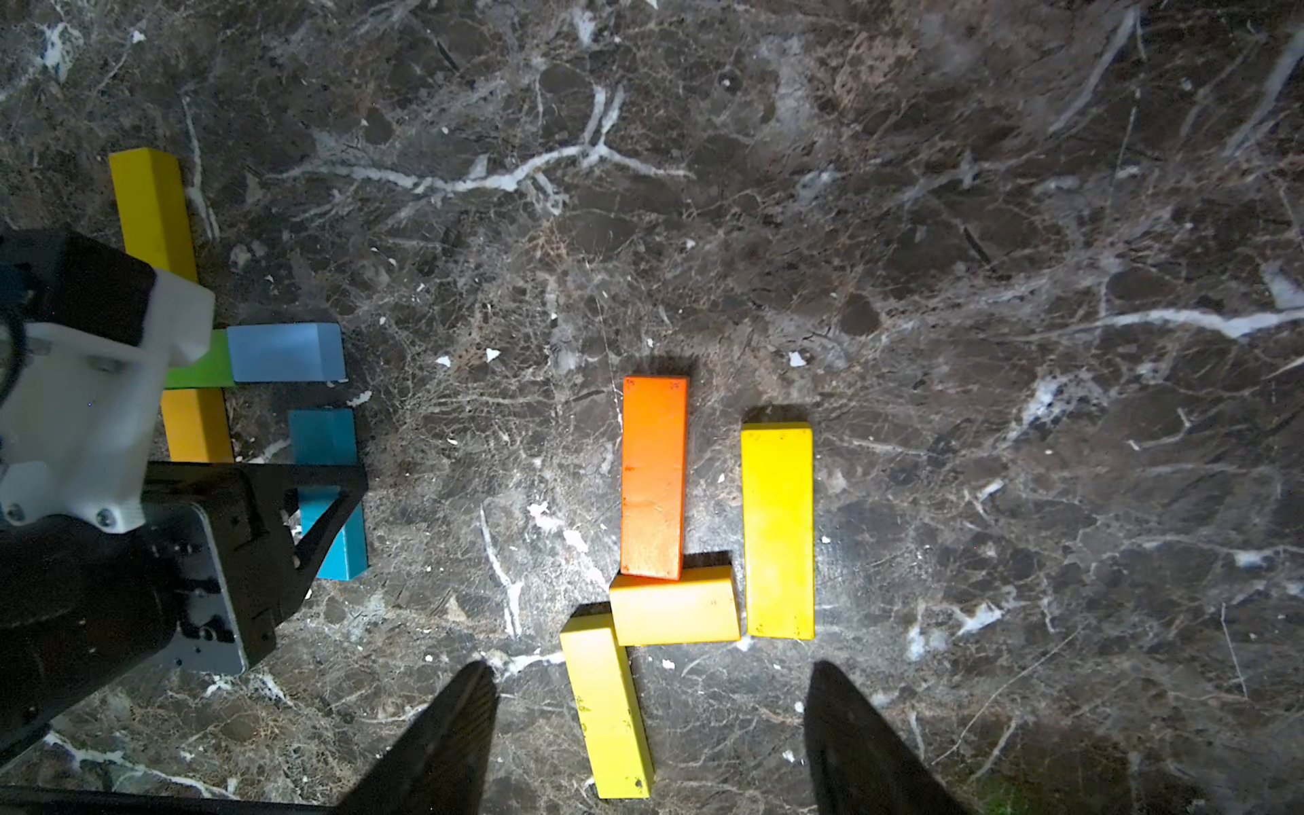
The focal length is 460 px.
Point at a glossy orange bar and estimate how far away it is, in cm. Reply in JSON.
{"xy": [653, 477], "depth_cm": 21.1}
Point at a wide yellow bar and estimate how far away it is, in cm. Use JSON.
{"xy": [779, 528], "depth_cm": 20.1}
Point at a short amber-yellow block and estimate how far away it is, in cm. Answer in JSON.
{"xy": [674, 606], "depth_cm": 21.7}
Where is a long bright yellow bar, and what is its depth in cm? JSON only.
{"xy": [606, 704], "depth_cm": 23.3}
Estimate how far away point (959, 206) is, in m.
0.18
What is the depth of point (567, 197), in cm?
21.5
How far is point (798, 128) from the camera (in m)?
0.19
